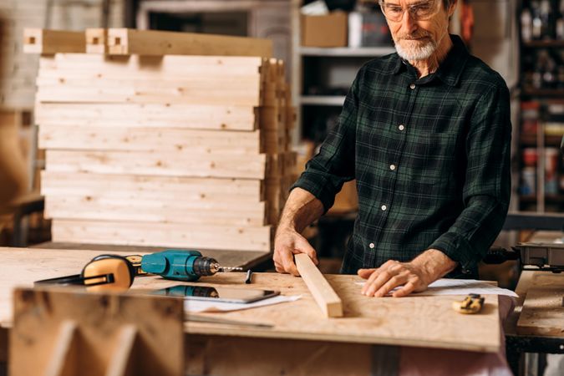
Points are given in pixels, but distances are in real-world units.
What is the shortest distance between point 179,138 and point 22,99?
5.18 meters

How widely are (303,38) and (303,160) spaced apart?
1911 mm

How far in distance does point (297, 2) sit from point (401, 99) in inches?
192

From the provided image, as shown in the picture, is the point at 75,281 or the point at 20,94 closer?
the point at 75,281

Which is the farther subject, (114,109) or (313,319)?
(114,109)

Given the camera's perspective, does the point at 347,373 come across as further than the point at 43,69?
No

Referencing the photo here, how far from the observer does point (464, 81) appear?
9.55ft

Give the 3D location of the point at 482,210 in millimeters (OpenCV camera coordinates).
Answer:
(615, 68, 2648)

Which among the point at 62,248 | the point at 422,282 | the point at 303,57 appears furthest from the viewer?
the point at 303,57

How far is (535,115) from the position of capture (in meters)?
8.35

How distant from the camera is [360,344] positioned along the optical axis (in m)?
2.03

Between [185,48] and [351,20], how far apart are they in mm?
3915

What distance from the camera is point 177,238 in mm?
3996

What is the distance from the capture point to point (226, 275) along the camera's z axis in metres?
2.72

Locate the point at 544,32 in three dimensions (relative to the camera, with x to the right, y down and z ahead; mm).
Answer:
(2504, -1487, 8234)

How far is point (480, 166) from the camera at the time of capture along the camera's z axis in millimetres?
2746

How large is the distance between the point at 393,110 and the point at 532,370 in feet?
6.67

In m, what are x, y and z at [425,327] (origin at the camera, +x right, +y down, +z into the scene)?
(0.34, 0.33, 2.04)

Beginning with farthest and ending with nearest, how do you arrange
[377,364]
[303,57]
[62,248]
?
[303,57] → [62,248] → [377,364]

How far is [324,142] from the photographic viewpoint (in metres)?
3.21

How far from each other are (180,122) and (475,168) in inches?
62.4

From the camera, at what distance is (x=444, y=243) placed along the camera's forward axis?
2557mm

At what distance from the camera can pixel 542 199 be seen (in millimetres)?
8188
